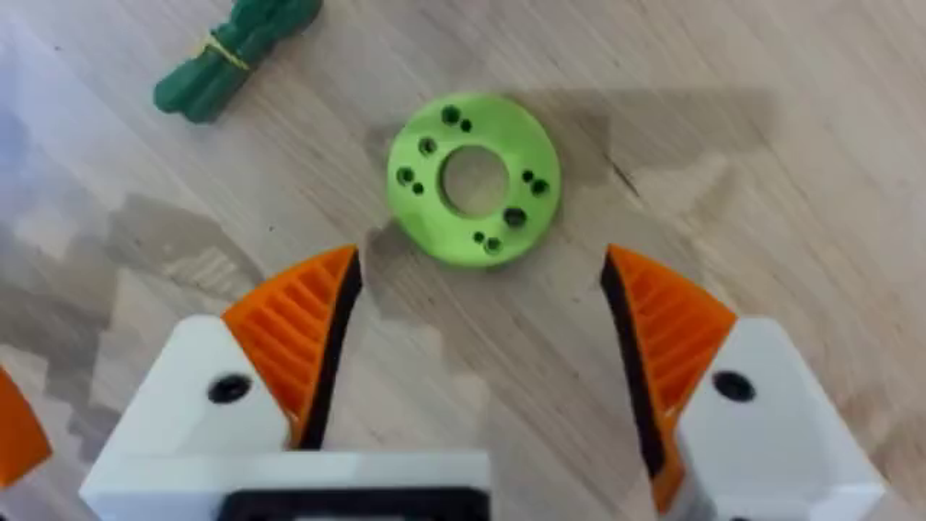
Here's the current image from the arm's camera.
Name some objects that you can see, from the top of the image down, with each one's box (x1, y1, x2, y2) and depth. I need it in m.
dark green cable bundle: [155, 0, 323, 123]; 0.265 m
green ring: [386, 94, 561, 268]; 0.267 m

